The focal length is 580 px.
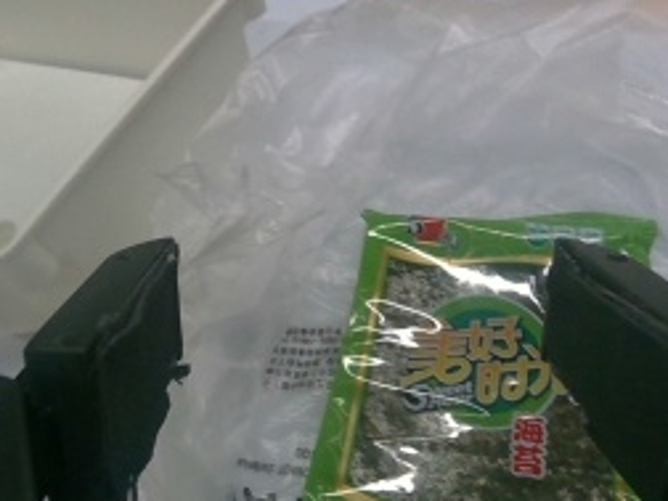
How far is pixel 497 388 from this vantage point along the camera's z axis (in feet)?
0.65

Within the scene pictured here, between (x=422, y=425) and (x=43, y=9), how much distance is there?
1.165ft

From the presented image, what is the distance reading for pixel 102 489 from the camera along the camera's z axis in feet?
0.23

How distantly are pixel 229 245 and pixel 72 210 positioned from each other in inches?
2.48

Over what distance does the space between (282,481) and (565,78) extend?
181 mm

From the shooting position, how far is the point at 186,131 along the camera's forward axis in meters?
0.27

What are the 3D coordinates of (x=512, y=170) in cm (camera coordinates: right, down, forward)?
(8.2, -3.7, 26.8)

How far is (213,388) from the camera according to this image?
0.23 metres

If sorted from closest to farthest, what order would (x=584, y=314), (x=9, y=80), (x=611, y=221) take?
(x=584, y=314)
(x=611, y=221)
(x=9, y=80)

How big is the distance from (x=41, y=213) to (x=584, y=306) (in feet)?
0.60

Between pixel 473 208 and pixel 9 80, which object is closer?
pixel 473 208

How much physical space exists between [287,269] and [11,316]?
11.5cm

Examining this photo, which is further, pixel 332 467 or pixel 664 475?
pixel 332 467

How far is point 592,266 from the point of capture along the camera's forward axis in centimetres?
8.9

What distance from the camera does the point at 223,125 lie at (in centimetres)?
23.3

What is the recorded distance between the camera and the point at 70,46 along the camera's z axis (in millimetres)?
384

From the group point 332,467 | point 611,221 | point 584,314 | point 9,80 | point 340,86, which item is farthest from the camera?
point 9,80

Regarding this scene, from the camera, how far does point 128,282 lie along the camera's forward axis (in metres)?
0.08

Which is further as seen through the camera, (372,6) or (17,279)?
(372,6)

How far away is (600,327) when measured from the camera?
0.08 meters

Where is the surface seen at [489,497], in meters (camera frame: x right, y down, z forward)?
(0.047, 0.075, 0.177)

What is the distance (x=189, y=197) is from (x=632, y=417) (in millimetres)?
190

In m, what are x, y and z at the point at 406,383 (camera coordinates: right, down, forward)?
(0.025, 0.046, 0.201)
